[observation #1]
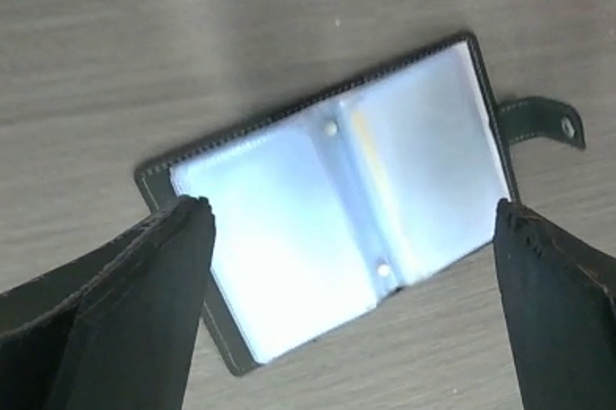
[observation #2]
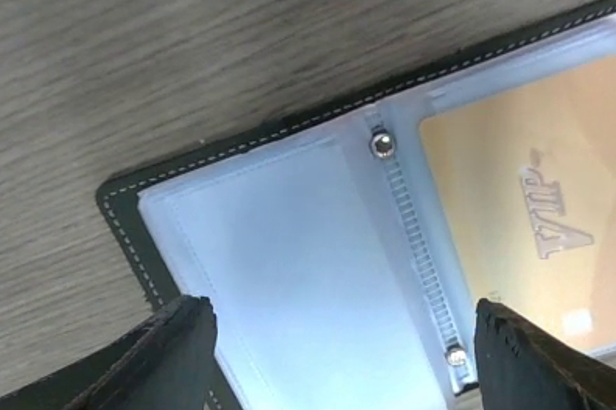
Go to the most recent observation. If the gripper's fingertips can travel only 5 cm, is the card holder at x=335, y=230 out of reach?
no
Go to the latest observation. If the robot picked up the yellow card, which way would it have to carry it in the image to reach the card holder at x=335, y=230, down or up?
down
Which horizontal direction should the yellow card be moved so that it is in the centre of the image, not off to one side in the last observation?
left
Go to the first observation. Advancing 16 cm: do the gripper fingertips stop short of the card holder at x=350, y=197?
no
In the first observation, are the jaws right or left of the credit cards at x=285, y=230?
right
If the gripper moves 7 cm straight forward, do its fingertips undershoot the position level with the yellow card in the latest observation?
no
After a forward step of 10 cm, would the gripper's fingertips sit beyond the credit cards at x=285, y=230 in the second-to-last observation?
yes
